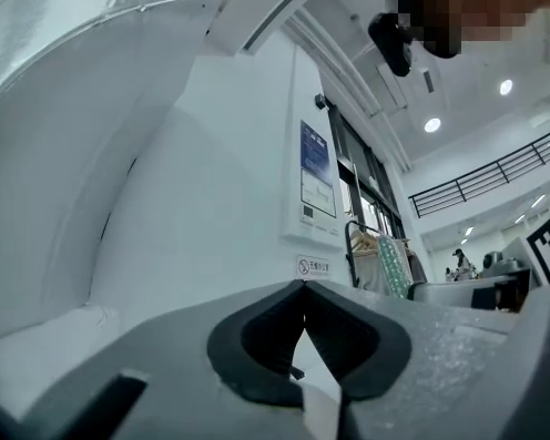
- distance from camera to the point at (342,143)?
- Estimated at 255.5 centimetres.
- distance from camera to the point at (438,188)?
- Estimated at 373.9 centimetres.
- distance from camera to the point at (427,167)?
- Estimated at 416.1 centimetres.
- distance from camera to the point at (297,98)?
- Estimated at 116.2 centimetres.
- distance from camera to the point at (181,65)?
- Estimated at 32.9 centimetres.
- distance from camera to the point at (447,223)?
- Estimated at 339.6 centimetres.
